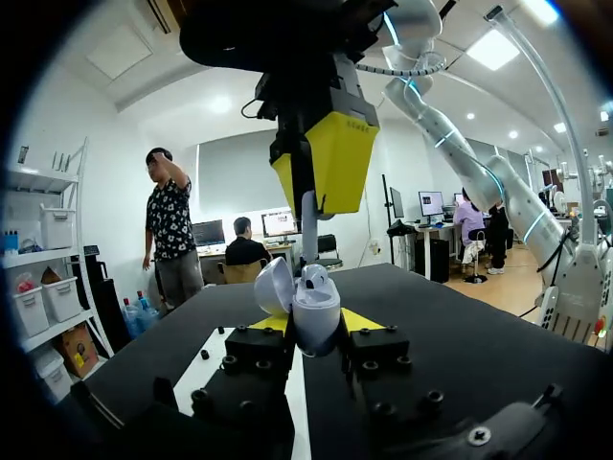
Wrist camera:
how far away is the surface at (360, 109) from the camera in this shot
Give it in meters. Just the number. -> 0.069
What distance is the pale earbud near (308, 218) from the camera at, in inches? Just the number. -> 3.4
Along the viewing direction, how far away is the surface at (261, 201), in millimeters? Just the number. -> 2839
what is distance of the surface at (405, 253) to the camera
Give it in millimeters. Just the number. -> 2665
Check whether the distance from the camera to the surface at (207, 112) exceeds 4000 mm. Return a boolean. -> False
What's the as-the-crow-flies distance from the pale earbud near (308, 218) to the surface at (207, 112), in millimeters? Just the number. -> 2727
